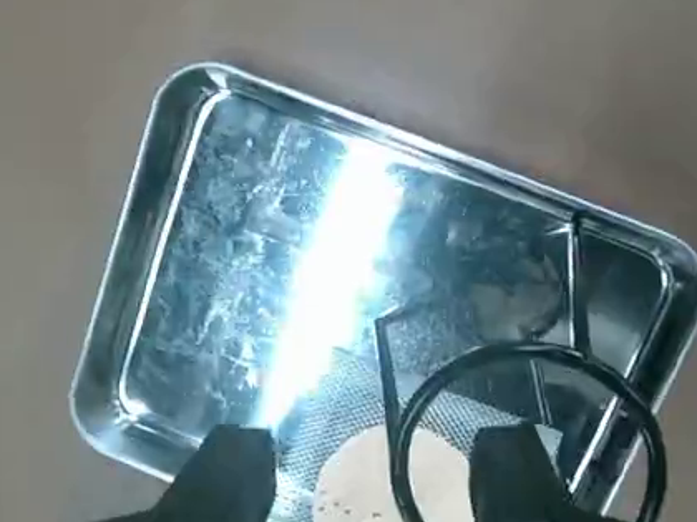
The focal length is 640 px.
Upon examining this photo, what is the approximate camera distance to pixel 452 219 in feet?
0.99

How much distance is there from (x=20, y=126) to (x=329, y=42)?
0.541ft

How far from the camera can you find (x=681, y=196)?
0.28 metres

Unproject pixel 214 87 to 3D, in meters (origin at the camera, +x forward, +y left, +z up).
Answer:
(0.308, 0.062, 0.082)

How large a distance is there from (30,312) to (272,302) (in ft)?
0.44

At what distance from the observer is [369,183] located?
306 millimetres

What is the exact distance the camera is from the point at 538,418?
30.8cm

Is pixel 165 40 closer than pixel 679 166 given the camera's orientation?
No

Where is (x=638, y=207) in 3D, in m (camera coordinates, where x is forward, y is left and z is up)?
(0.281, -0.133, 0.024)

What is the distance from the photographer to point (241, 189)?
32.0 centimetres

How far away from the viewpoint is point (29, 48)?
33.2 centimetres

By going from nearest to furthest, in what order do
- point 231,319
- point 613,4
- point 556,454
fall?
1. point 613,4
2. point 556,454
3. point 231,319

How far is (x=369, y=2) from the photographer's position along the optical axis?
291mm

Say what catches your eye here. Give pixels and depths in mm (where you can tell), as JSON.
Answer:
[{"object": "shiny metal tray", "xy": [160, 179], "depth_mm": 319}, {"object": "black wire tripod", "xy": [526, 355]}]

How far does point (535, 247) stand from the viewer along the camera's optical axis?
11.58 inches

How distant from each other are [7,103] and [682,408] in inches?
14.41

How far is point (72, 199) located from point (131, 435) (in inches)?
4.92

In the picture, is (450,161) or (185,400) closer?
(450,161)
